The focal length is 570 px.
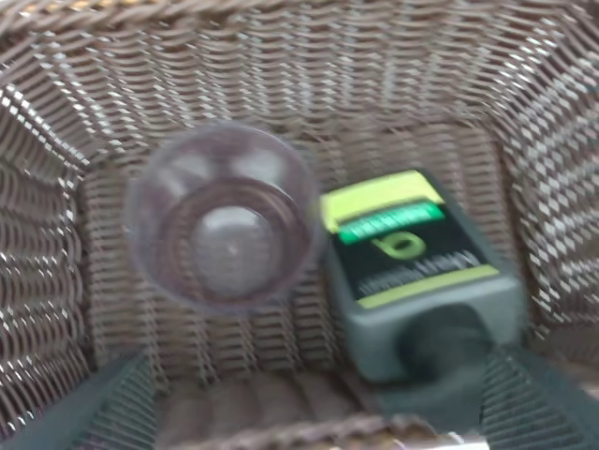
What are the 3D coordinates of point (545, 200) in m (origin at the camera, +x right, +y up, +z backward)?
(0.121, 0.014, -0.286)

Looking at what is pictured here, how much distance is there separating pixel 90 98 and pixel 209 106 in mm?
57

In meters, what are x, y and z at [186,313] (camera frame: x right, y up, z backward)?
(-0.058, -0.043, -0.283)

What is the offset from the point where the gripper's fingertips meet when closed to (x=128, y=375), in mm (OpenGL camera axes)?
(-36, 3, 18)

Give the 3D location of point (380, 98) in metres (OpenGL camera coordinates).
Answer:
(0.040, 0.067, -0.298)

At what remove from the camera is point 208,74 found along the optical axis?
10.72 inches

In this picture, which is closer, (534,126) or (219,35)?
(219,35)

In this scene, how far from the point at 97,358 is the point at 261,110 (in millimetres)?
148

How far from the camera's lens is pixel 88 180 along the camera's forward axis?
31.0 centimetres

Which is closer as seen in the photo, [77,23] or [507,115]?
[77,23]

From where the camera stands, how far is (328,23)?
252mm

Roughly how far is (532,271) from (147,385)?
9.16 inches

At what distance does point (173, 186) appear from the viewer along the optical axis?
11.09 inches

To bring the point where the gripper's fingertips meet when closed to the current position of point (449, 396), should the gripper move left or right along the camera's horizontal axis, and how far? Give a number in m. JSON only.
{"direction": "right", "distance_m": 0.041}

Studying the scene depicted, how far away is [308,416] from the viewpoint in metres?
0.212

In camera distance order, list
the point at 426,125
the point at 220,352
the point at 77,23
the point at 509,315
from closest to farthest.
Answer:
the point at 509,315, the point at 77,23, the point at 220,352, the point at 426,125

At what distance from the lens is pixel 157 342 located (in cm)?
27.9

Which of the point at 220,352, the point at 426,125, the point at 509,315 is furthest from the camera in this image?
the point at 426,125

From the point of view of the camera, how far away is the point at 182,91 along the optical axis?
28.1 cm

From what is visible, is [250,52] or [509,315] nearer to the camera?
[509,315]

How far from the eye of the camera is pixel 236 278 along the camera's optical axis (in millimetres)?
282

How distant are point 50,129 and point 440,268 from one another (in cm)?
20.1

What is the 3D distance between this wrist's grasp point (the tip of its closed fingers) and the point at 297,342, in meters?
0.160

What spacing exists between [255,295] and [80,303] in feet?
0.288

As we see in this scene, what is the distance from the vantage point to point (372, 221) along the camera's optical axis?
0.223m

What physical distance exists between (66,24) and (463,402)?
0.213m

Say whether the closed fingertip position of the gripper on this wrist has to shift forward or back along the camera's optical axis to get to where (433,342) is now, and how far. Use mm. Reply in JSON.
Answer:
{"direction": "forward", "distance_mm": 59}
